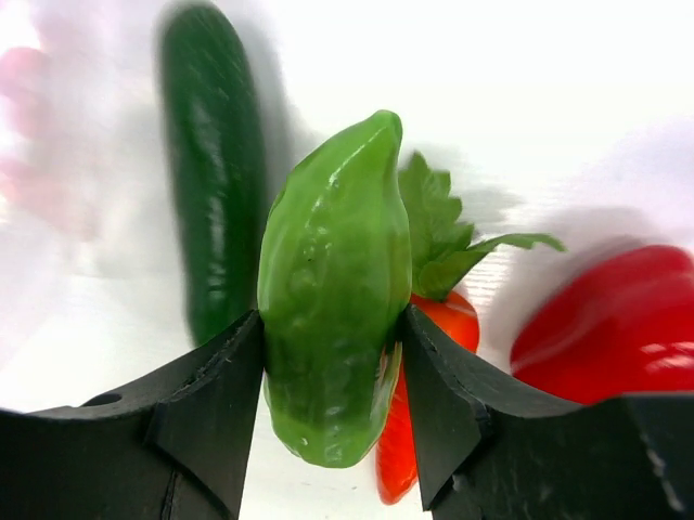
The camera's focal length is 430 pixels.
The light green pepper at pixel [331, 314] appears at a camera distance of twelve centimetres.
The carrot at pixel [457, 321] appears at a camera distance of nineteen centimetres.
Point [411, 224] appears at a camera distance of nineteen centimetres.
Point [0, 128] appears at a camera distance of twenty-two centimetres.
Point [307, 73] appears at a camera distance of twenty centimetres.
